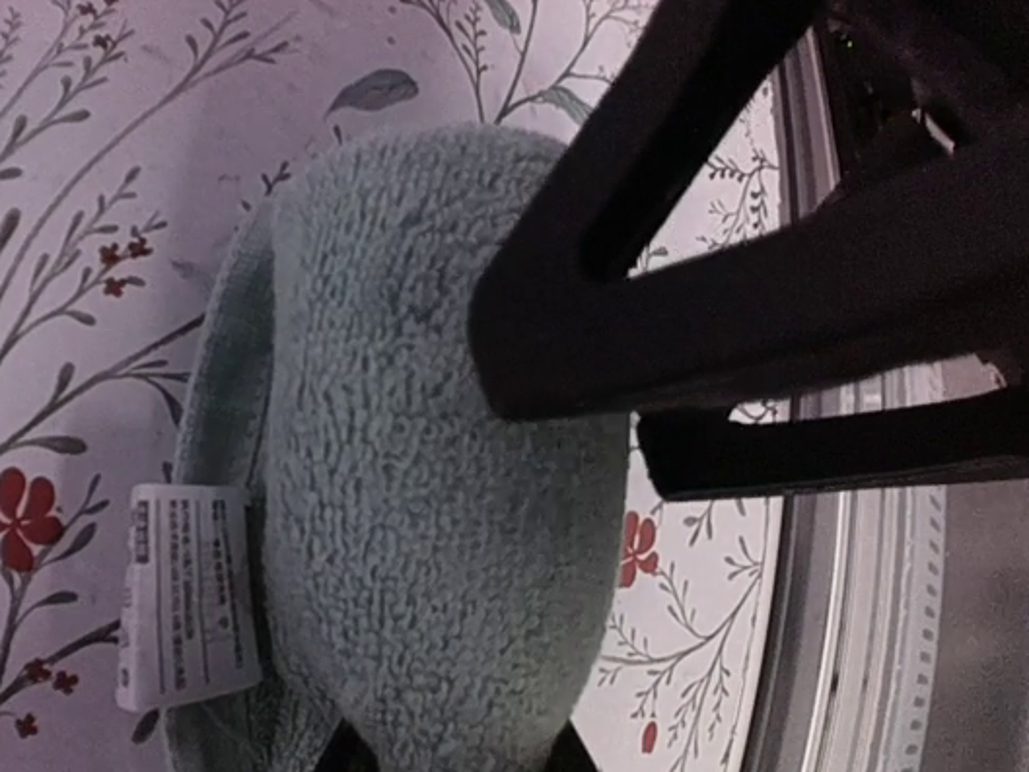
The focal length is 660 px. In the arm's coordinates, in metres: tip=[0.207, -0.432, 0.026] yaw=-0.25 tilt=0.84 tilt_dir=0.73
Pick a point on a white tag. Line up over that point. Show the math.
White tag: pixel (187, 592)
Going straight down, the gripper lands at: (455, 732)
Error right in the image ≈ -0.040 m
Error up in the image ≈ 0.023 m
Image right, in the arm's axes = (cos(yaw), sin(yaw)) = (cos(-0.25), sin(-0.25)) = (0.969, -0.247)
Image up, in the arm's axes = (-sin(yaw), cos(yaw)) = (0.247, 0.969)
Move = error right * image right + error up * image up = -0.040 * (0.969, -0.247) + 0.023 * (0.247, 0.969) = (-0.033, 0.032) m
New position = tip + move = (0.207, -0.432) + (-0.033, 0.032) = (0.174, -0.400) m
Distance to move = sqrt((-0.033)^2 + 0.032^2) = 0.046 m
Lined up before moving (within 0.02 m)? 0.046 >= 0.02, so no
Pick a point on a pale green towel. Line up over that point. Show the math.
Pale green towel: pixel (421, 524)
Going straight down, the gripper lands at: (455, 732)
Error right in the image ≈ -0.020 m
Error up in the image ≈ 0.032 m
Image right, in the arm's axes = (cos(yaw), sin(yaw)) = (cos(-0.25), sin(-0.25)) = (0.969, -0.247)
Image up, in the arm's axes = (-sin(yaw), cos(yaw)) = (0.247, 0.969)
Move = error right * image right + error up * image up = -0.020 * (0.969, -0.247) + 0.032 * (0.247, 0.969) = (-0.011, 0.036) m
New position = tip + move = (0.207, -0.432) + (-0.011, 0.036) = (0.196, -0.396) m
Distance to move = sqrt((-0.011)^2 + 0.036^2) = 0.038 m
Lined up before moving (within 0.02 m)? 0.038 >= 0.02, so no
